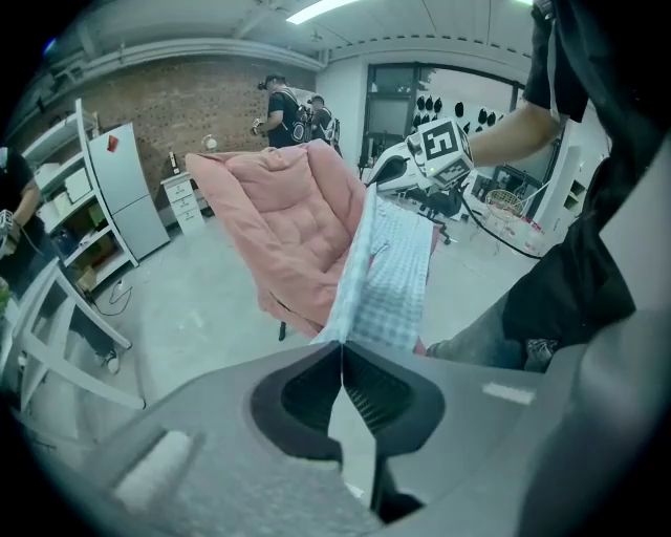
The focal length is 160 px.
Along the camera's optical axis, how much farther is the point at column 455, row 267 than the point at column 421, row 235 in centimetres? Answer in JSON.
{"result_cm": 77.9}
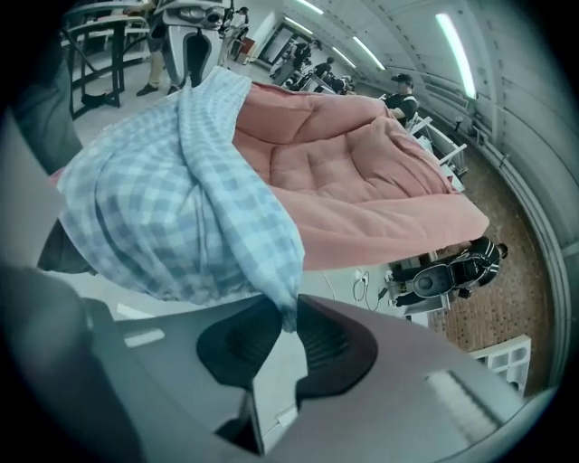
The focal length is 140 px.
Along the camera's optical axis, how much farther is the point at column 358, row 121 than the point at column 372, row 161 in centimetres? Answer in JSON.
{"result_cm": 6.9}
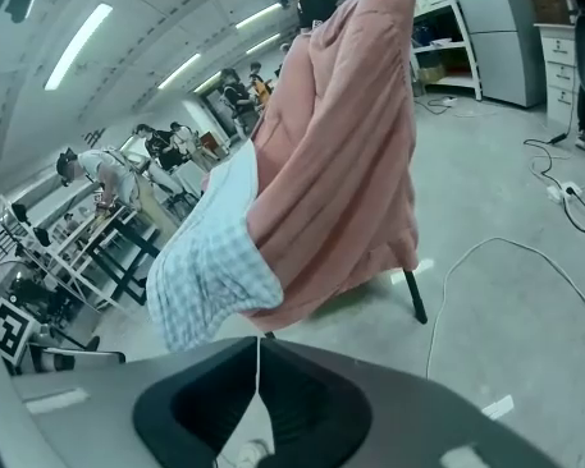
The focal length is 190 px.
Along the camera's optical axis, how much farther is the point at column 274, row 102 than the garment at column 201, row 266 in centimetres? Answer in JSON.
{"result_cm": 35.8}
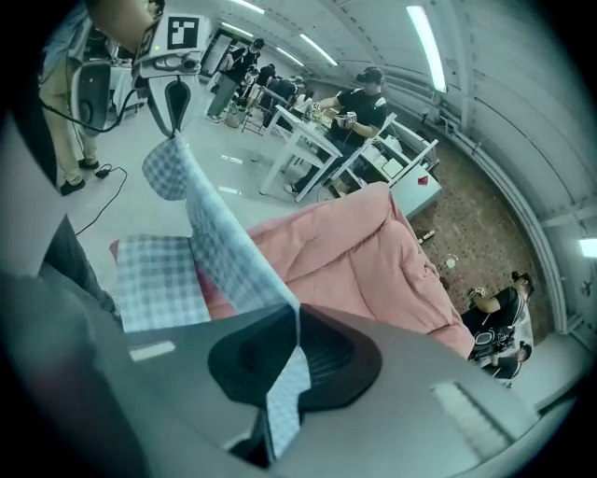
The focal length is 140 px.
Along the camera's optical axis, how much farther is the point at column 337, row 177 than the pink cushion at column 373, row 252 in centimetres? Answer in JSON.
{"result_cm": 228.1}
